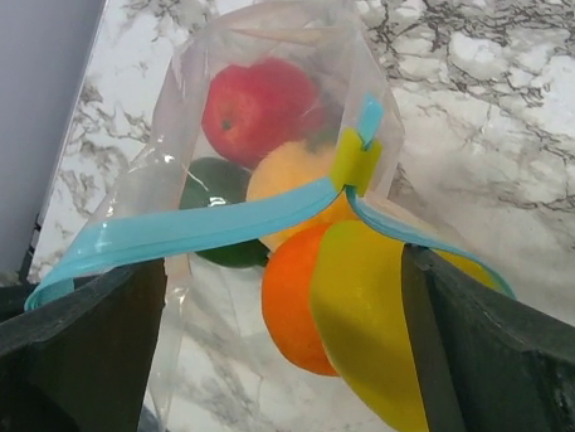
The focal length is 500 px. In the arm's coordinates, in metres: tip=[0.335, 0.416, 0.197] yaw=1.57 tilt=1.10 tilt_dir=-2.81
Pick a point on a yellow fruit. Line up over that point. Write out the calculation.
Yellow fruit: pixel (370, 330)
Spot straight below the gripper: (333, 259)
Error right in the image ≈ 0.015 m
Error up in the image ≈ -0.023 m
Image right, in the arm's axes = (cos(yaw), sin(yaw)) = (cos(1.57), sin(1.57)) = (0.001, 1.000)
Image up, in the arm's axes = (-sin(yaw), cos(yaw)) = (-1.000, 0.001)
Move = error right · image right + error up · image up = 0.015 · (0.001, 1.000) + (-0.023) · (-1.000, 0.001) = (0.023, 0.015) m
Target = tip + move = (0.335, 0.416) + (0.023, 0.015) = (0.358, 0.431) m
Distance to move = √(0.023² + 0.015²) = 0.027 m
Lined up already (within 0.02 m)? 0.027 ≥ 0.02, so no
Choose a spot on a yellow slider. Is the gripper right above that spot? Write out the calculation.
Yellow slider: pixel (354, 160)
Spot straight below the gripper: (333, 259)
Error right in the image ≈ 0.027 m
Error up in the image ≈ 0.026 m
Image right, in the arm's axes = (cos(yaw), sin(yaw)) = (cos(1.57), sin(1.57)) = (0.001, 1.000)
Image up, in the arm's axes = (-sin(yaw), cos(yaw)) = (-1.000, 0.001)
Move = error right · image right + error up · image up = 0.027 · (0.001, 1.000) + 0.026 · (-1.000, 0.001) = (-0.026, 0.027) m
Target = tip + move = (0.335, 0.416) + (-0.026, 0.027) = (0.309, 0.443) m
Distance to move = √((-0.026)² + 0.027²) = 0.037 m
Lined up (within 0.02 m)? 0.037 ≥ 0.02, so no
